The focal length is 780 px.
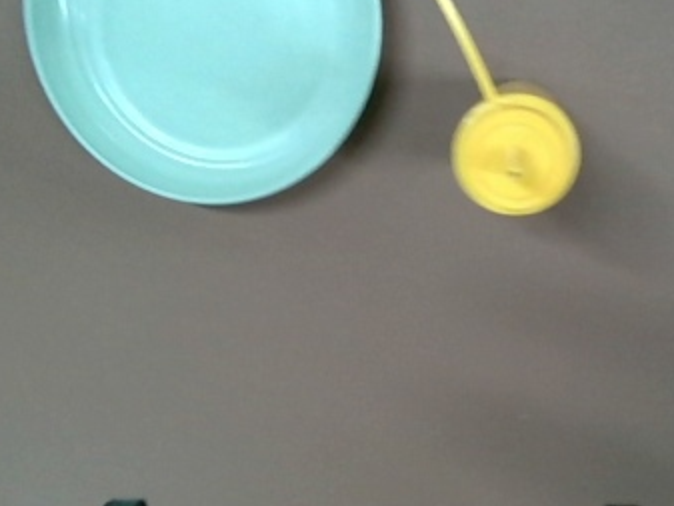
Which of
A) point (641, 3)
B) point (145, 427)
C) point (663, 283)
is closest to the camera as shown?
point (641, 3)

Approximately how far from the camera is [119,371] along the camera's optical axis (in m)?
0.521

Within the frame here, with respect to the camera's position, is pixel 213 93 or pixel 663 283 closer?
pixel 663 283

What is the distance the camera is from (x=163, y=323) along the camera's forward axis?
50.5 centimetres

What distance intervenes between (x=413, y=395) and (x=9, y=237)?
0.273m

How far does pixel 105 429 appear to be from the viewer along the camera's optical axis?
53.5 cm

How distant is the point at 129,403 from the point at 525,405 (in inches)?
10.08

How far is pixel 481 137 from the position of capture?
28.4cm

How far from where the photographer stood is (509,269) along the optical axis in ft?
1.455

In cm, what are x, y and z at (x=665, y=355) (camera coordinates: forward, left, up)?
(43.4, -19.2, -6.0)

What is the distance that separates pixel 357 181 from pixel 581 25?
0.500 ft

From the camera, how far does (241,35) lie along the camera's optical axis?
0.443 metres

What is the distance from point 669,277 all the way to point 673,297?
1.2 cm

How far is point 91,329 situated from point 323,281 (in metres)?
0.158

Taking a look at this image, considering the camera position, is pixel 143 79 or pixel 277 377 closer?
pixel 143 79

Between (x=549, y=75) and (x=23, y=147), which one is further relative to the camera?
(x=23, y=147)

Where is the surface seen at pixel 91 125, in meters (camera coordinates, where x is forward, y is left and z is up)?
(0.460, 0.139, 0.073)

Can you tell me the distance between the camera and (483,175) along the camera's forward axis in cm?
28.7

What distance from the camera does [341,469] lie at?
502mm

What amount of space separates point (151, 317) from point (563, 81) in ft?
0.952

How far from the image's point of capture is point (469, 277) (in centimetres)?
45.1

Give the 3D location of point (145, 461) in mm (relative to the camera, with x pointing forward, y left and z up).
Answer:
(534, 125, -138)

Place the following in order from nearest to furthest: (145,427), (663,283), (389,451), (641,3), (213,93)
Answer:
(641,3) → (663,283) → (213,93) → (389,451) → (145,427)
